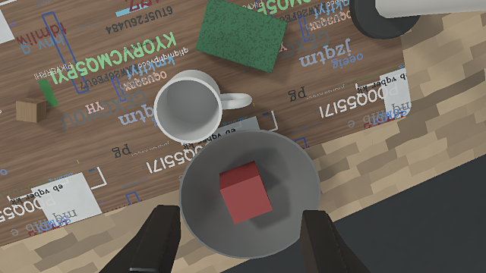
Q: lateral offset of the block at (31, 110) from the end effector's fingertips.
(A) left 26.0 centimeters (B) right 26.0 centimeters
A
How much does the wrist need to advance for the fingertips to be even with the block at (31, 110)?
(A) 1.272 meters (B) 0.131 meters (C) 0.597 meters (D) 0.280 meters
D
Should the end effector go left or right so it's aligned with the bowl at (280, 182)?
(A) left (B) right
B
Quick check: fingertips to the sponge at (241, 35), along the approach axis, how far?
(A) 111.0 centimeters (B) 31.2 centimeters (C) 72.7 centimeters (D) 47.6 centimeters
B
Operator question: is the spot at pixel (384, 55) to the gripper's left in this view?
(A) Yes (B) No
B
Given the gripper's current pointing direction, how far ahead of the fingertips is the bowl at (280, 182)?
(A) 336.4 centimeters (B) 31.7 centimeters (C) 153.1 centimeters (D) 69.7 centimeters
B
